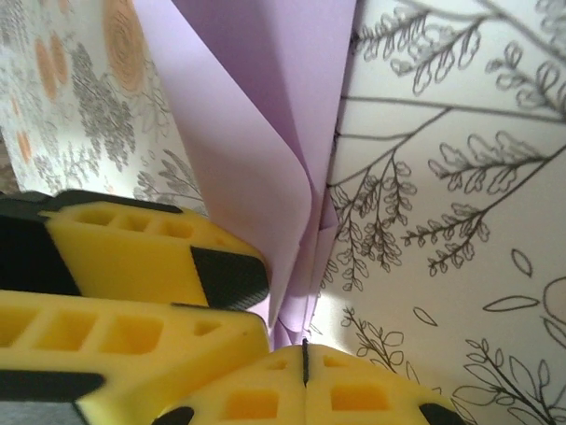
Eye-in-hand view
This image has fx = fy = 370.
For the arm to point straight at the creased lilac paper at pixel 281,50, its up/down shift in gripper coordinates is 0.072 meters up.
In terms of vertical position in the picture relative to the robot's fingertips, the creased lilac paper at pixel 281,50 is further up.
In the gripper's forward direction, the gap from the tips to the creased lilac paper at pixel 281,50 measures 0.022 meters.
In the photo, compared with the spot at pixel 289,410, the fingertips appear higher.
